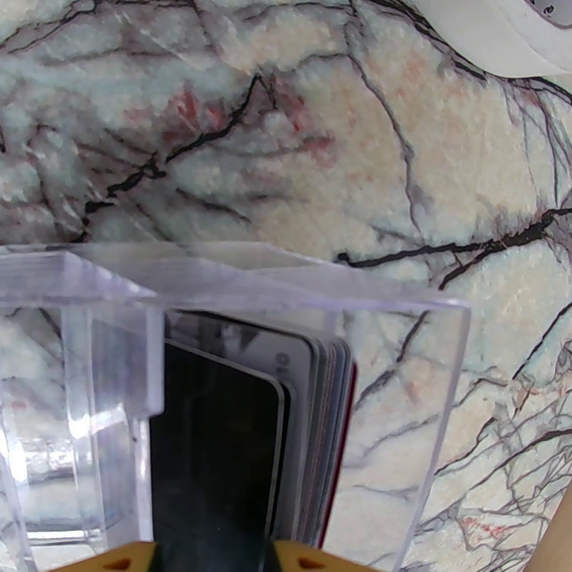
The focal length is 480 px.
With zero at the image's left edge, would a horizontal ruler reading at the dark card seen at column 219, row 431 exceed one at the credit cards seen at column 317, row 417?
no
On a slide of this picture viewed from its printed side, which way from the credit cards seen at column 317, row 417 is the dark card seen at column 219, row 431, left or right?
left
